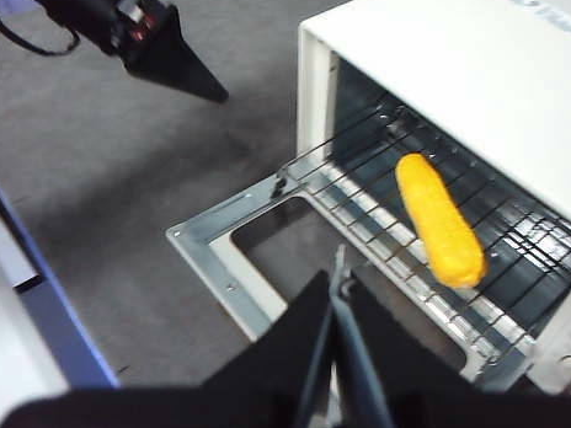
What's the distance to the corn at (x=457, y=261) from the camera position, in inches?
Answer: 16.5
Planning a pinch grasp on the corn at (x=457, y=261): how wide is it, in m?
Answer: 0.037
